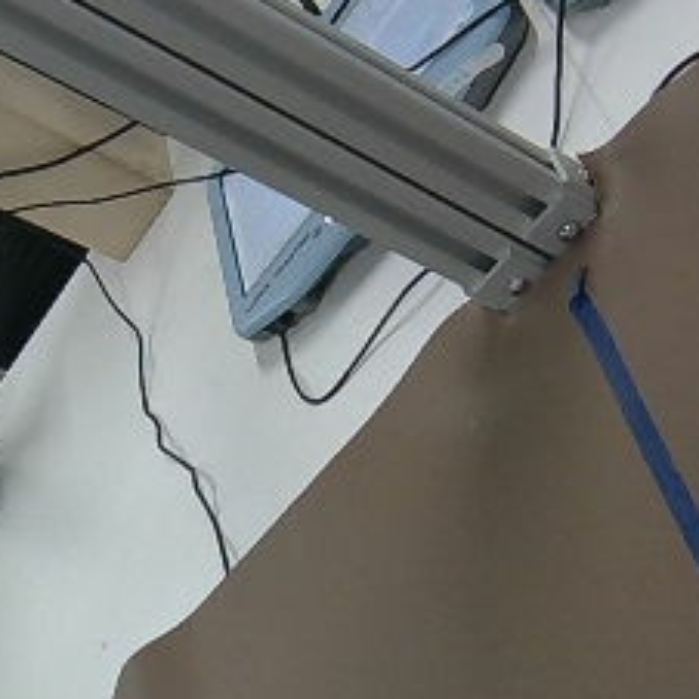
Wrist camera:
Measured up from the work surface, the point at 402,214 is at 8 centimetres.
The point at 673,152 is 0 centimetres above the work surface.
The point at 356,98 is 13 centimetres above the work surface.
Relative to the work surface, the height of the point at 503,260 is 3 centimetres.
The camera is 39 centimetres above the work surface.
